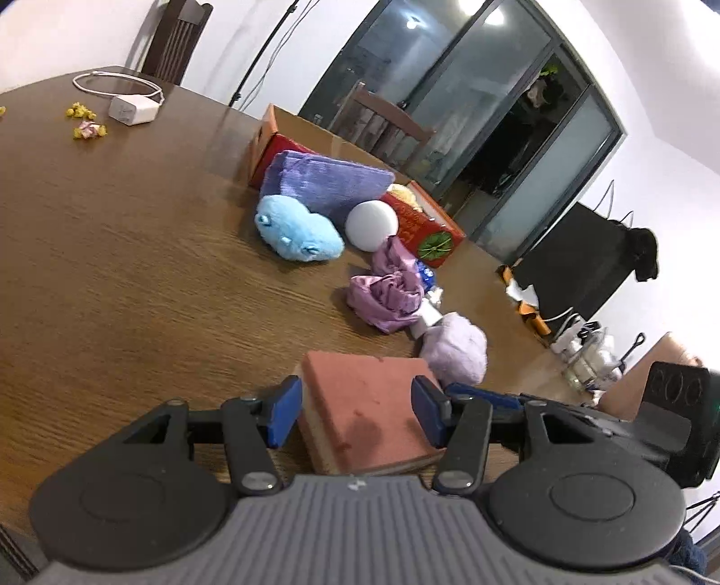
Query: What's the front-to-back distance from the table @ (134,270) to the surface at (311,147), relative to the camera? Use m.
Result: 0.38 m
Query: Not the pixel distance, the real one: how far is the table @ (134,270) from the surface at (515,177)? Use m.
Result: 2.82 m
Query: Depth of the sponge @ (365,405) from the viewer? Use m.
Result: 0.16 m
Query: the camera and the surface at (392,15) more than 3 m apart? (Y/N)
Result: N
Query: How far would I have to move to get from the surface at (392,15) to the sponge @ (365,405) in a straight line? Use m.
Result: 2.29 m
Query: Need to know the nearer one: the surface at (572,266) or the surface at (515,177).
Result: the surface at (572,266)
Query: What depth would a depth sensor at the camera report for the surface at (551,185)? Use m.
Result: 2.46 m
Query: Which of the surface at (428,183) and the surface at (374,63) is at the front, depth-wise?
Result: the surface at (374,63)
